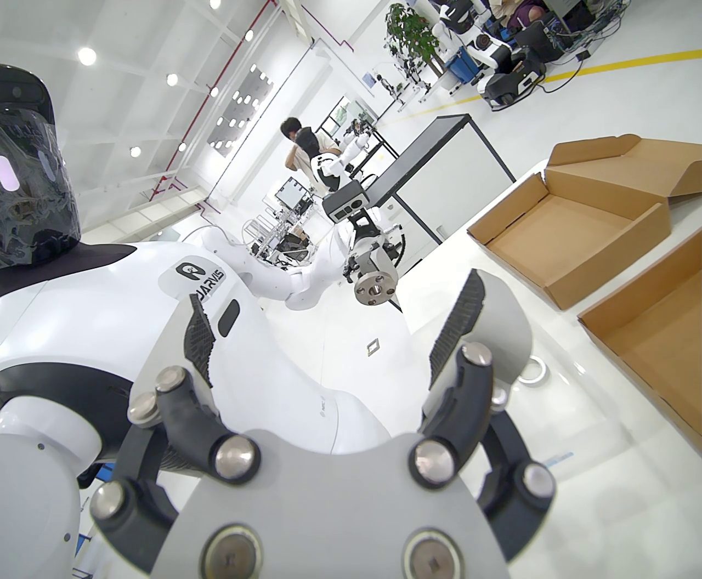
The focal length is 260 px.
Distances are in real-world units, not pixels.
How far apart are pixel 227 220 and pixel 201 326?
6298 millimetres

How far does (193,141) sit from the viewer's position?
5.181m

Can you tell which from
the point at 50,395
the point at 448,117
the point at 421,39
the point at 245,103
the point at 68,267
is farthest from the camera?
the point at 245,103

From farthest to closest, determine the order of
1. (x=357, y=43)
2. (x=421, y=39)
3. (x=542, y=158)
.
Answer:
(x=357, y=43) → (x=421, y=39) → (x=542, y=158)

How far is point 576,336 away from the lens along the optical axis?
39.7cm

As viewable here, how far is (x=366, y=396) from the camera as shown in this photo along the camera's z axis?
175.1cm

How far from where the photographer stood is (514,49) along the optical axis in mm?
2653

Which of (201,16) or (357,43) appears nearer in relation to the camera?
(201,16)

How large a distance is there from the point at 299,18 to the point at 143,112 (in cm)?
291.9

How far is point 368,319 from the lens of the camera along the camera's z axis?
7.876ft

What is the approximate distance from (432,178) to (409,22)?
143.69 inches

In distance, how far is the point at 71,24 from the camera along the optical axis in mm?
2461

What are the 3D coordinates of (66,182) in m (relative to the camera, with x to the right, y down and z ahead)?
(-0.335, -0.126, 0.313)

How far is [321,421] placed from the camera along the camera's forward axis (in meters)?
0.433

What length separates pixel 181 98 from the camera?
432.5 centimetres

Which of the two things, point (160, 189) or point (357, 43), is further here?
point (160, 189)

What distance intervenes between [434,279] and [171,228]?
17.683ft

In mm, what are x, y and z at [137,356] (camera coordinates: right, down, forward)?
(-192, 71, 254)

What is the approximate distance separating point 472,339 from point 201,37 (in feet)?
19.050

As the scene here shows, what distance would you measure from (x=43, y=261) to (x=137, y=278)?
0.121 meters

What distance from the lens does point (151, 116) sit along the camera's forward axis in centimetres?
421.1

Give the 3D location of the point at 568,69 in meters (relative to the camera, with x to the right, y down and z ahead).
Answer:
(2.361, -2.151, 2.341)

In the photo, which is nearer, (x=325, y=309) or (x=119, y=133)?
(x=325, y=309)
